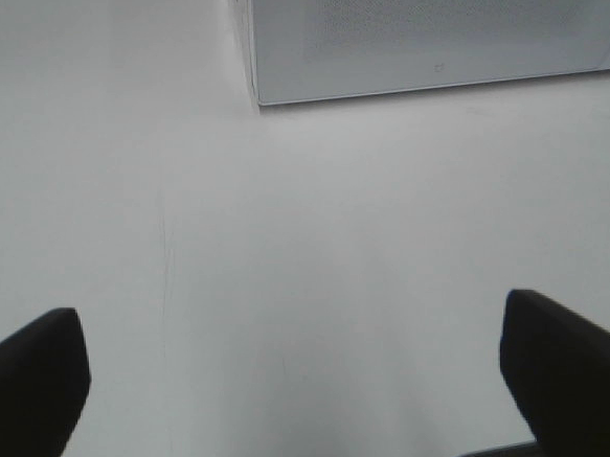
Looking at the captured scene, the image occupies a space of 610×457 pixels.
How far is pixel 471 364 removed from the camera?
37.3 cm

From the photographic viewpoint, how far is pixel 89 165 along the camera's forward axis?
0.46 m

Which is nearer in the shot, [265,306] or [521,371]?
[521,371]

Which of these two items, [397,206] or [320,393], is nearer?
[320,393]

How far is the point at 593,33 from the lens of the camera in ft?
1.54

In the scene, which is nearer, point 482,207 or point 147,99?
point 482,207

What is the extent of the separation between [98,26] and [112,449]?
436mm

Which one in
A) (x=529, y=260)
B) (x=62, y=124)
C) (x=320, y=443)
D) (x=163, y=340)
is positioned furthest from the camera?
(x=62, y=124)

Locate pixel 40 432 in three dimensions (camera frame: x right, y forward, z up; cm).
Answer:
(-5.1, 10.1, -3.9)

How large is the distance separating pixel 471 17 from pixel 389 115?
4.30 inches

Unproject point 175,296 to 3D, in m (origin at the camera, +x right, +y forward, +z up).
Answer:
(-0.099, 0.395, -0.052)

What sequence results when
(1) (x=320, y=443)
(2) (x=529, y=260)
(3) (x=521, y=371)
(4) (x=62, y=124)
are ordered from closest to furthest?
(3) (x=521, y=371), (1) (x=320, y=443), (2) (x=529, y=260), (4) (x=62, y=124)

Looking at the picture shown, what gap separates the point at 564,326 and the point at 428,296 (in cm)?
30.5

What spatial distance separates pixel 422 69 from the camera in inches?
18.63

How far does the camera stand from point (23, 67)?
52.4 cm

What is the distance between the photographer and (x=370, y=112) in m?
0.50

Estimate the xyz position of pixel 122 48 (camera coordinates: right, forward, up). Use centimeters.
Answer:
(-19.3, 54.1, 19.1)

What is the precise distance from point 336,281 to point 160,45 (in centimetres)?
32.8

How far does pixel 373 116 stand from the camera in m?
0.49

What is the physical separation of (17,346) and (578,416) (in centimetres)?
10.4

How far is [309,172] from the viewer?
1.507ft

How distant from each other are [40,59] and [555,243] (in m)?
0.52

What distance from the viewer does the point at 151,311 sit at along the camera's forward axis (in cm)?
38.9
